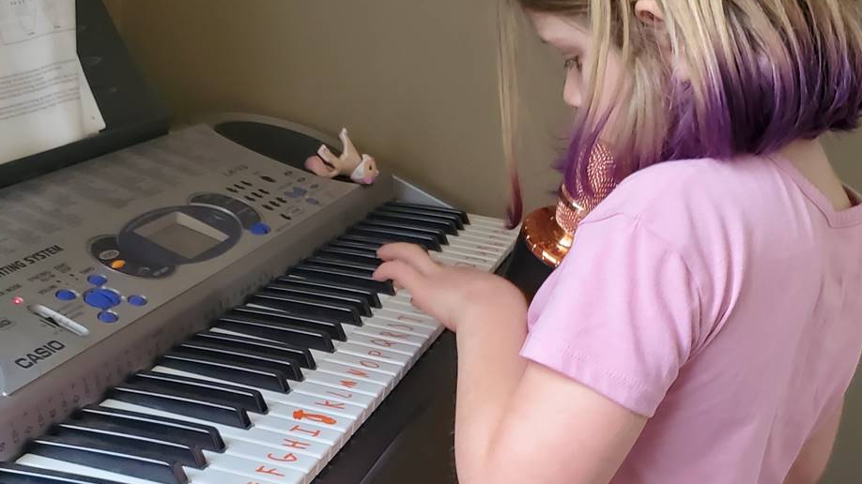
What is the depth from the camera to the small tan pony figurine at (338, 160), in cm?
143.3
